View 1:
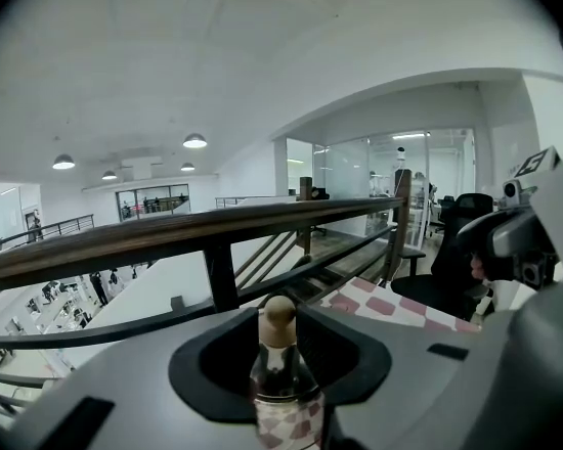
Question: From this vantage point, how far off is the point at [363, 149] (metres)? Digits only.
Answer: 3.32

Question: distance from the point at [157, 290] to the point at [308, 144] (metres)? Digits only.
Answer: 4.47

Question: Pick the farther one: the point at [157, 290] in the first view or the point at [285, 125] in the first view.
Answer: point at [285, 125] in the first view

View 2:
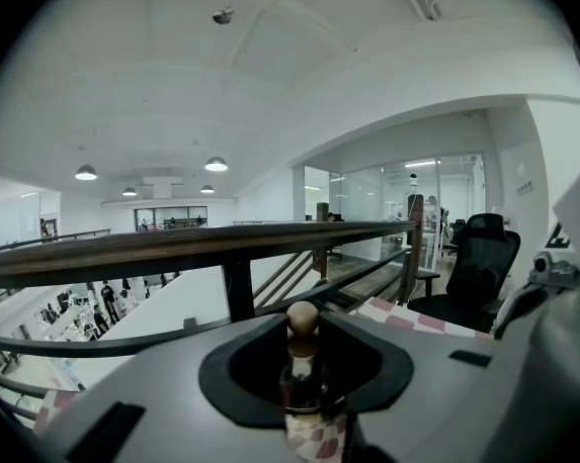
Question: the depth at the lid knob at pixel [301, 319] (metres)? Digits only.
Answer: 0.10

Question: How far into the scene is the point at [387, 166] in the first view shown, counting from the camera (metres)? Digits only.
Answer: 3.03

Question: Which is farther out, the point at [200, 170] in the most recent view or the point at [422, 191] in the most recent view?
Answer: point at [200, 170] in the most recent view

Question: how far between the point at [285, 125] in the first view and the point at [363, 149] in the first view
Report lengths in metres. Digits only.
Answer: 2.19

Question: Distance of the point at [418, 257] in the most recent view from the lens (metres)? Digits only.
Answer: 1.27

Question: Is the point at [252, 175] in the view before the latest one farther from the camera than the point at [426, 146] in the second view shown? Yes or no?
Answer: yes

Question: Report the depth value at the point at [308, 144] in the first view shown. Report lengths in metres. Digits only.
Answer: 3.95

